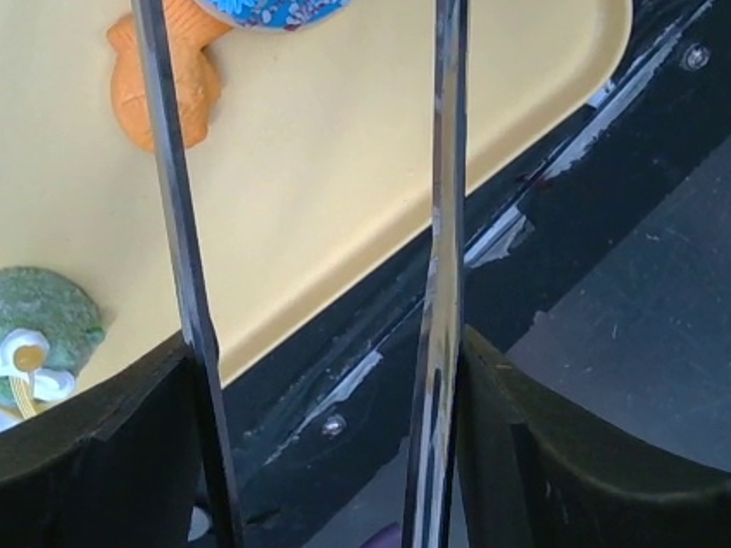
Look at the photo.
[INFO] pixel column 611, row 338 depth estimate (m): 0.364
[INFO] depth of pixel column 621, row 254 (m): 0.331
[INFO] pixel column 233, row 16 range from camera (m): 0.201
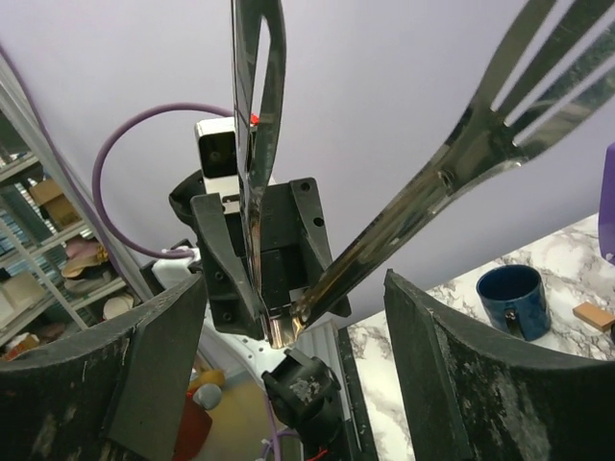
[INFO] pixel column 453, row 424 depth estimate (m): 0.076
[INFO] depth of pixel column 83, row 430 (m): 0.067
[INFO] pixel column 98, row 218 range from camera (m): 0.724
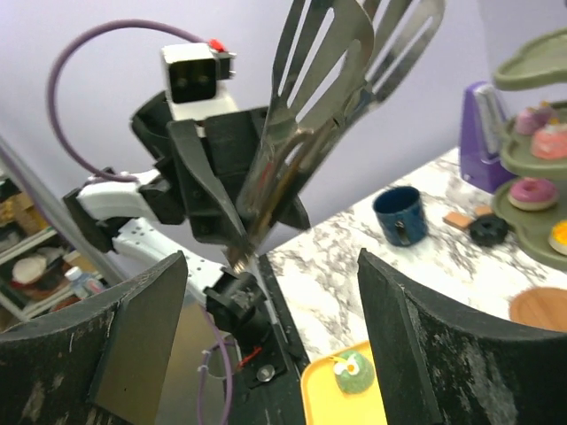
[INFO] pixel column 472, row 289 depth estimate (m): 0.526
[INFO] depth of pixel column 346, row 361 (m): 0.477
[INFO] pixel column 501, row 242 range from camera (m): 0.565
